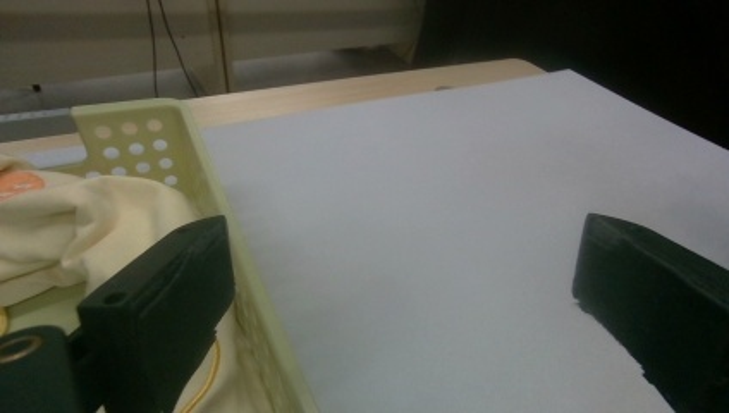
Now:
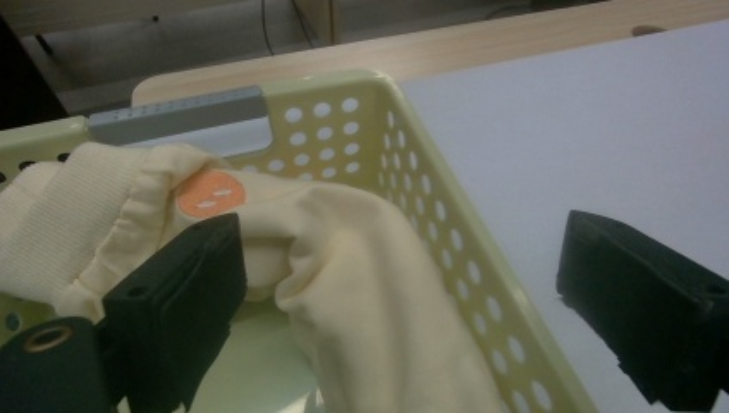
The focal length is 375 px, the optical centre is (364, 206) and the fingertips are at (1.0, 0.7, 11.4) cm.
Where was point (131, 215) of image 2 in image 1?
out of view
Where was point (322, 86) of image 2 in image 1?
[126, 109]
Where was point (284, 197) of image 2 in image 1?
[73, 183]
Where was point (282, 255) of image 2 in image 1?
[72, 228]
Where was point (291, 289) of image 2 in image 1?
[74, 251]
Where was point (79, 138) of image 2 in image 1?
out of view
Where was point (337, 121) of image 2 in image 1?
[146, 138]
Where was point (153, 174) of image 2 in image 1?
out of view
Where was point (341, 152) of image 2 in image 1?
[156, 166]
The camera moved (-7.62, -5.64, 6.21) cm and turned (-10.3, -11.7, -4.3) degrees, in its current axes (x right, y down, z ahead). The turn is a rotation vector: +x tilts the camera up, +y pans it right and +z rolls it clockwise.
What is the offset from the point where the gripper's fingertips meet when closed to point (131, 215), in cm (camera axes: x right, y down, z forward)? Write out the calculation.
In image 1: out of view, so can't triangulate
Estimated depth ≈ 15.6 cm
Right of the camera = (x − centre x) × depth ÷ focal length = (131 − 364) × 15.6 ÷ 375 = -9.7 cm
Down from the camera = (y − centre y) × depth ÷ focal length = (215 − 206) × 15.6 ÷ 375 = 0.4 cm
Offset = (right, down, depth) − fingertips = (-9.7, 0.4, 15.6) − (1.0, 0.7, 11.4) = (-10.7, -0.3, 4.2) cm
If I closed now, would that point be between the fingertips? no
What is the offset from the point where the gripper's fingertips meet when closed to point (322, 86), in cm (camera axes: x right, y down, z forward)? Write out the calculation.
In image 1: (126, 109)
Lens distortion: small
Without the rotation = (126, 109) rotated by (10.3, 11.7, 4.3) degrees = (221, 32)
Parallax in x = 221 − 322 = -101 px
Pixels from centre = 221 − 364 = -143 px
Depth = (focal length × move right − pixels from centre × move ahead) ÷ parallax = (375 × (-7.62) − (-143) × 6.21) ÷ (-101) = (-2857.5 − (-888.03)) ÷ (-101) = -1969.47 ÷ (-101) = 19.5 cm
Right of the camera = (x − centre x) × depth ÷ focal length = (322 − 364) × 19.5 ÷ 375 = -2.2 cm
Down from the camera = (y − centre y) × depth ÷ focal length = (86 − 206) × 19.5 ÷ 375 = -6.2 cm
Offset = (right, down, depth) − fingertips = (-2.2, -6.2, 19.5) − (1.0, 0.7, 11.4) = (-3.2, -6.9, 8.1) cm
If I closed now, would that point be between the fingertips? no
